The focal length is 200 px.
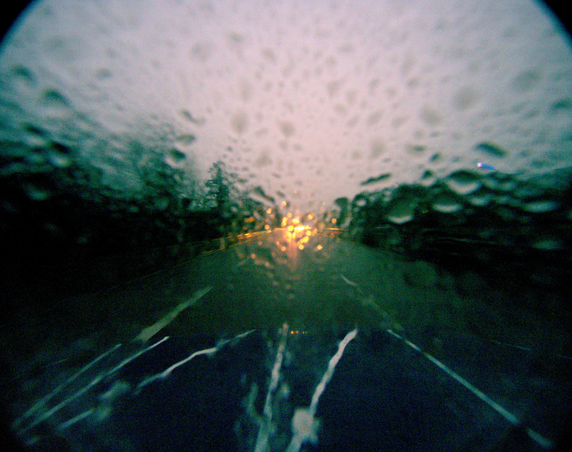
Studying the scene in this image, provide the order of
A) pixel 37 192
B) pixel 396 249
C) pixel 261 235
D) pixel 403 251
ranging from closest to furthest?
pixel 403 251
pixel 396 249
pixel 37 192
pixel 261 235

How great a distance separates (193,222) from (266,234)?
25.2m

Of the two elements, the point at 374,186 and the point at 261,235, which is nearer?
the point at 261,235

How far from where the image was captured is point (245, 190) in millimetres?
69547

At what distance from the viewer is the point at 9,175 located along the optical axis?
1167cm

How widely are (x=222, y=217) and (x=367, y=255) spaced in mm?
39581

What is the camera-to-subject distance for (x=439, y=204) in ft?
177

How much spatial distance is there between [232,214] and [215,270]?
52.5 metres

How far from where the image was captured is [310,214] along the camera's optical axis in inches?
147

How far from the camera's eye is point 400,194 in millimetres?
57645

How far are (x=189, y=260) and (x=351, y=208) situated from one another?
75635 millimetres

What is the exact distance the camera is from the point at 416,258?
30.8 feet

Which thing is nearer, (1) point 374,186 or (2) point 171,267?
(2) point 171,267

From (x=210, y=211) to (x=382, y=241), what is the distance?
40.3 meters

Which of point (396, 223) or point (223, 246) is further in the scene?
point (396, 223)

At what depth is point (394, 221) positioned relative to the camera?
2347 inches

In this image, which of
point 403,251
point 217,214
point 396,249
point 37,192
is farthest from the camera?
point 217,214

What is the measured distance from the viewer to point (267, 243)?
19.9m

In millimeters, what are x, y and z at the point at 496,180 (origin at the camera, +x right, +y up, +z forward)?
(50633, 11476, 48617)

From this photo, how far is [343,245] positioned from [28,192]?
2215cm

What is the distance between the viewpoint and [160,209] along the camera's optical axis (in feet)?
72.1

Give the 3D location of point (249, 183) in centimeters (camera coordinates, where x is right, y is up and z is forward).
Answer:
(-1235, 1482, 6630)

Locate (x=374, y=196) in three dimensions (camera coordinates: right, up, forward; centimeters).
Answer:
(2913, 1052, 6680)
